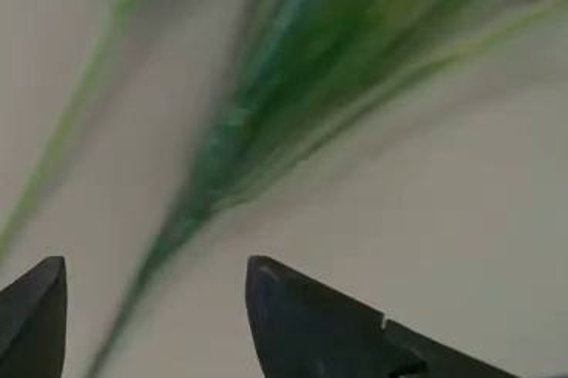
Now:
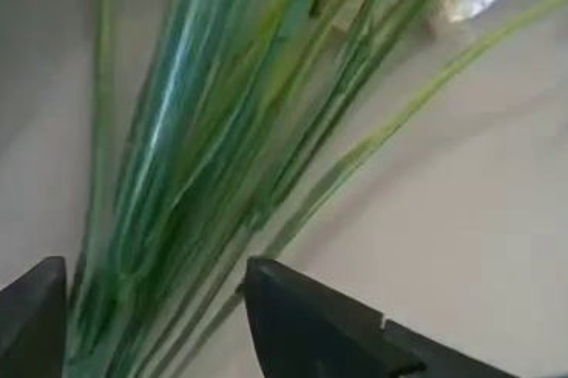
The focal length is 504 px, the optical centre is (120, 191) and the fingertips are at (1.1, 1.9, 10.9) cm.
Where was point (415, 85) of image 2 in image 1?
[504, 24]
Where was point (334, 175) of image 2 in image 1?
[411, 85]
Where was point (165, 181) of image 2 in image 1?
[284, 53]
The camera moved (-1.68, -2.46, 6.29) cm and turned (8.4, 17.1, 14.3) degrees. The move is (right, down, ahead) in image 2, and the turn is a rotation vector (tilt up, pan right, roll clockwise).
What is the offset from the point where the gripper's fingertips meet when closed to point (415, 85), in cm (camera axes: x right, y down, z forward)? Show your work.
In image 1: (504, 24)
Lens distortion: small
With the camera's turn undone = (504, 24) rotated by (-8.4, -17.1, -14.3) degrees = (263, 64)
Parallax in x = 263 − 415 = -152 px
Pixels from centre = 263 − 120 = 143 px
Depth = (focal length × move right − pixels from centre × move ahead) / parallax = (504 × (-1.68) − 143 × 6.29) / (-152) = (-846.72 − 899.47) / (-152) = -1746.19 / (-152) = 11.5 cm
Right of the camera = (x − centre x) × depth / focal length = (415 − 120) × 11.5 / 504 = 6.7 cm
Down from the camera = (y − centre y) × depth / focal length = (85 − 191) × 11.5 / 504 = -2.4 cm
Offset = (right, down, depth) − fingertips = (6.7, -2.4, 11.5) − (1.1, 1.9, 10.9) = (5.6, -4.3, 0.6) cm
Between the fingers? no
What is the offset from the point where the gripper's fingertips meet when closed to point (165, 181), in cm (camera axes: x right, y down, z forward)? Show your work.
In image 1: (284, 53)
Lens distortion: small
With the camera's turn undone = (284, 53) rotated by (-8.4, -17.1, -14.3) degrees = (100, 118)
Parallax in x = 100 − 165 = -65 px
Pixels from centre = 100 − 120 = -20 px
Depth = (focal length × move right − pixels from centre × move ahead) / parallax = (504 × (-1.68) − (-20) × 6.29) / (-65) = (-846.72 − (-125.8)) / (-65) = -720.92 / (-65) = 11.1 cm
Right of the camera = (x − centre x) × depth / focal length = (165 − 120) × 11.1 / 504 = 1.0 cm
Down from the camera = (y − centre y) × depth / focal length = (181 − 191) × 11.1 / 504 = -0.2 cm
Offset = (right, down, depth) − fingertips = (1.0, -0.2, 11.1) − (1.1, 1.9, 10.9) = (-0.1, -2.1, 0.2) cm
Between the fingers? no
